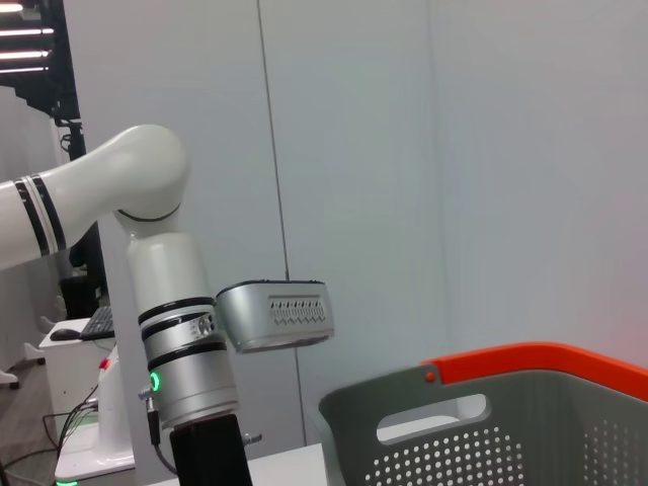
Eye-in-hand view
[request] Looking at this photo, what's the depth of point (394, 344)?
[reply] Seen from the camera, point (394, 344) lies at a depth of 88 centimetres.
[request] Of point (388, 88) and point (448, 376), which is a longer way from the camera?
[reply] In this photo, of point (388, 88) and point (448, 376), the more distant one is point (388, 88).
[request] Which is the far one, point (505, 349) or point (70, 461)?
[reply] Of point (505, 349) and point (70, 461), the more remote from the camera is point (70, 461).
[request] Tell me how far into the scene point (580, 67) sits, measured from the camera.
[reply] From where the picture was taken, point (580, 67) is about 56 centimetres away.
[request] does point (371, 422) sit further than 130 centimetres away from the lens
Answer yes or no.
[reply] No.
[request] What's the straight distance from point (70, 461) over to point (371, 422)?
[reply] The real-world distance between point (70, 461) and point (371, 422) is approximately 158 centimetres.
[request] Distance of point (580, 67) relative to point (448, 376)?
[reply] distance from point (448, 376) to point (580, 67) is roughly 30 centimetres
